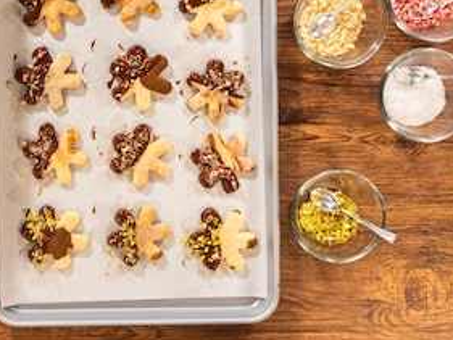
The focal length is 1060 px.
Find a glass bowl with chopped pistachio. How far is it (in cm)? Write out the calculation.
Position in the image: (337, 224)
Edge pixels: (307, 252), (371, 182)
Apparent span = √((371 − 307)² + (252 − 182)²) = 95 px
Actual span ≈ 10.7 cm
Depth = focal length × actual span ÷ apparent span = 1060 × 10.7 ÷ 95 = 119.4 cm
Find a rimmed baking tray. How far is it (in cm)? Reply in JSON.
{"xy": [108, 116], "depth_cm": 120.8}
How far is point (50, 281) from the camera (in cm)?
120.8
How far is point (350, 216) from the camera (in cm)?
118.4
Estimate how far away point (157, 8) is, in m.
1.194
